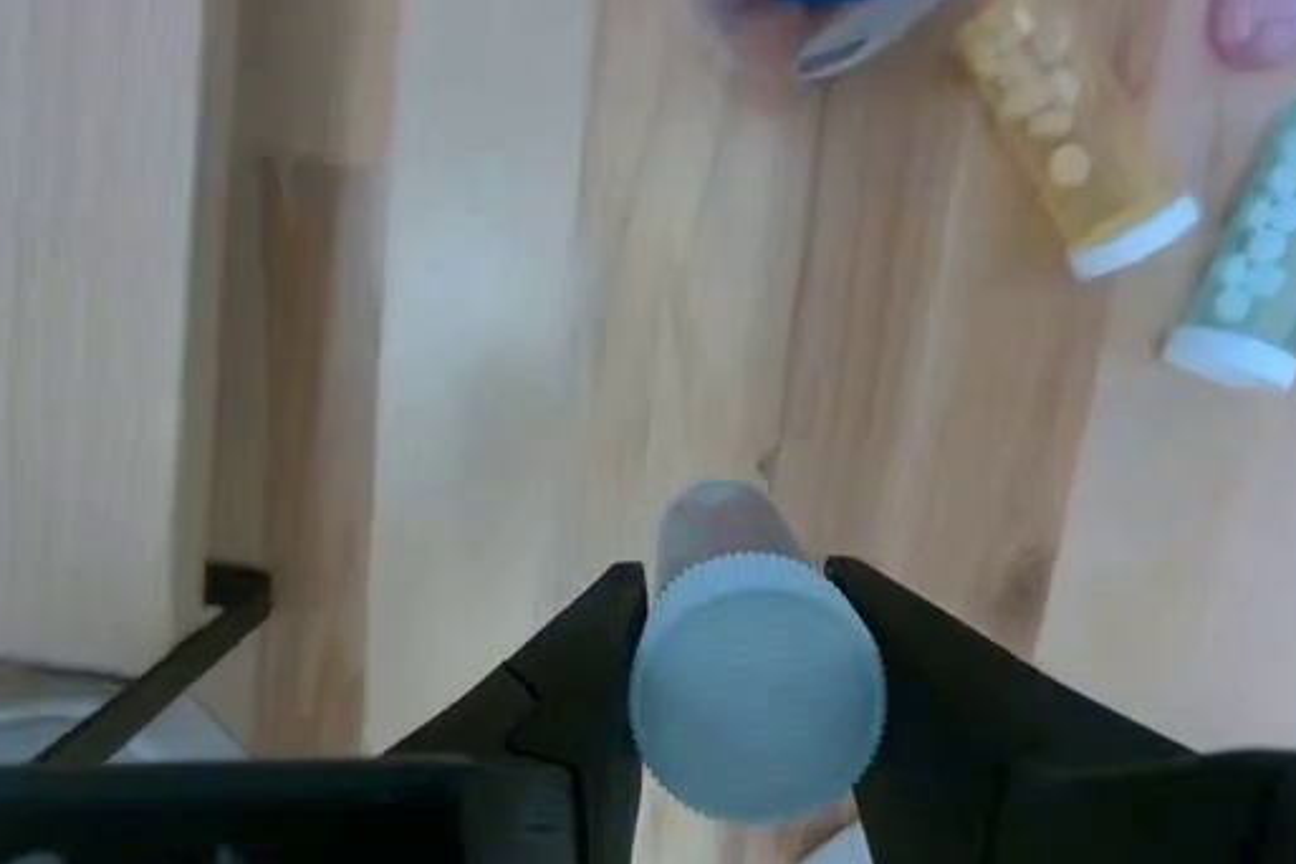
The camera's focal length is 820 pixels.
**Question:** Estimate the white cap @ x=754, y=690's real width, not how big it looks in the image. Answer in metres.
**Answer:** 0.024 m

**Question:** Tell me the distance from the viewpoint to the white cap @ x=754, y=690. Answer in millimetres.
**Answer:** 76 mm

